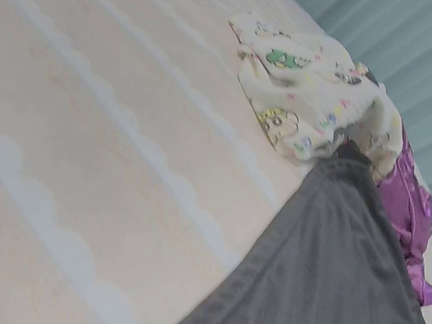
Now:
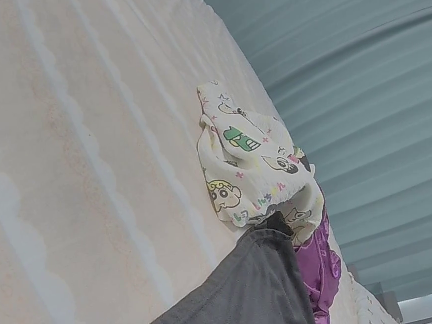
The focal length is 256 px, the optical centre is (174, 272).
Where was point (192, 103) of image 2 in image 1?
[225, 36]
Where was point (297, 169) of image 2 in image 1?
[361, 81]
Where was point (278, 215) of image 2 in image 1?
[350, 143]
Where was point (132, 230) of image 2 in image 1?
[164, 171]
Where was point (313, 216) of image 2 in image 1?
[392, 141]
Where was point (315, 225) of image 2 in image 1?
[396, 152]
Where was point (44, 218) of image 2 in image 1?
[53, 172]
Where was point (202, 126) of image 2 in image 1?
[241, 56]
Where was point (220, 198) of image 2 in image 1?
[274, 128]
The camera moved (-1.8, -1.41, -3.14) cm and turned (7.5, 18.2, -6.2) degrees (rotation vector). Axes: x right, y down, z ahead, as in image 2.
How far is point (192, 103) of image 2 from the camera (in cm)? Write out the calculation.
Match in image 1: (225, 36)
Lens distortion: too large to triangulate
Depth ≈ 32.4 cm
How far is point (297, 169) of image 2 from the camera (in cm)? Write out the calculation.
Match in image 1: (361, 81)
Lens distortion: too large to triangulate
Depth ≈ 27.2 cm
